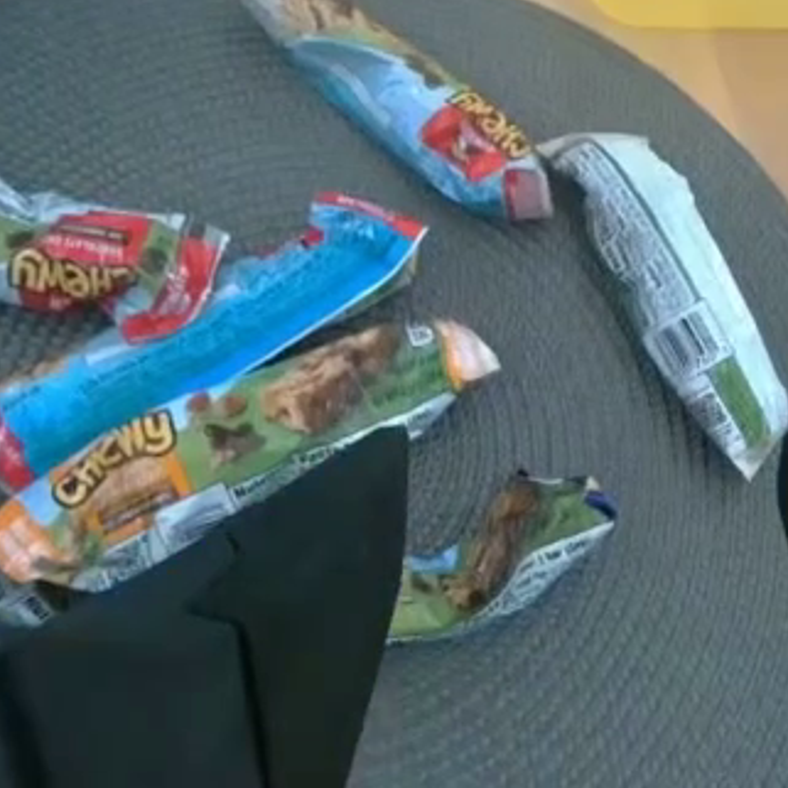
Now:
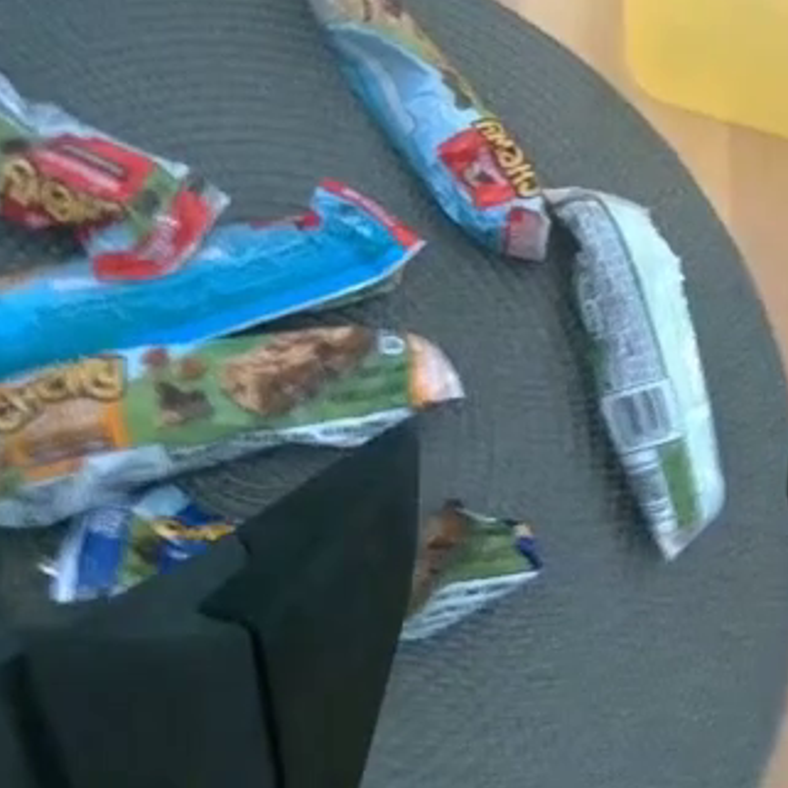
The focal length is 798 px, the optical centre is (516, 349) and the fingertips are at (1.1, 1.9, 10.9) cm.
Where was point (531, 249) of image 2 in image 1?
[537, 207]
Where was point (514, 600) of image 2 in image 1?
[600, 554]
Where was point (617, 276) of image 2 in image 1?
[627, 211]
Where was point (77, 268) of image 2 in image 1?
[106, 338]
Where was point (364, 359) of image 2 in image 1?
[396, 356]
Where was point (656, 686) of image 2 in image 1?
[765, 607]
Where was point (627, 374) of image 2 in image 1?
[660, 306]
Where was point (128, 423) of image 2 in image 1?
[187, 470]
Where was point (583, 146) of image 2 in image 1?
[564, 91]
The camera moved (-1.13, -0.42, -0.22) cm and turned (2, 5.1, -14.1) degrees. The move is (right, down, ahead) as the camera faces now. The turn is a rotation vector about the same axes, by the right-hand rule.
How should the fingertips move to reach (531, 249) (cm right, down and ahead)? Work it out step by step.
In image 1: (537, 207)
Lens distortion: small
Corrected for the turn = (537, 207) rotated by (-2, -5.1, 14.1) degrees = (497, 236)
Parallax in x = 497 - 531 = -34 px
Pixels from centre = 497 - 516 = -19 px
Depth = (focal length * move right - pixels from centre * move ahead) / parallax = (798 * (-1.13) - (-19) * (-0.22)) / (-34) = (-901.74 - 4.18) / (-34) = -905.92 / (-34) = 26.6 cm
Right of the camera = (x - centre x) * depth / focal length = (531 - 516) * 26.6 / 798 = 0.5 cm
Down from the camera = (y - centre y) * depth / focal length = (249 - 349) * 26.6 / 798 = -3.3 cm
From the fingertips = (right, down, depth) - fingertips = (0.5, -3.3, 26.6) - (1.1, 1.9, 10.9) = (-0.6, -5.2, 15.7) cm
Between the fingers? no
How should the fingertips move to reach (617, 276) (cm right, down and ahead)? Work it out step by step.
In image 1: (627, 211)
Lens distortion: small
Corrected for the turn = (627, 211) rotated by (-2, -5.1, 14.1) degrees = (582, 263)
Parallax in x = 582 - 617 = -35 px
Pixels from centre = 582 - 516 = 66 px
Depth = (focal length * move right - pixels from centre * move ahead) / parallax = (798 * (-1.13) - 66 * (-0.22)) / (-35) = (-901.74 - (-14.52)) / (-35) = -887.22 / (-35) = 25.3 cm
Right of the camera = (x - centre x) * depth / focal length = (617 - 516) * 25.3 / 798 = 3.2 cm
Down from the camera = (y - centre y) * depth / focal length = (276 - 349) * 25.3 / 798 = -2.3 cm
From the fingertips = (right, down, depth) - fingertips = (3.2, -2.3, 25.3) - (1.1, 1.9, 10.9) = (2.1, -4.2, 14.4) cm
Between the fingers? no
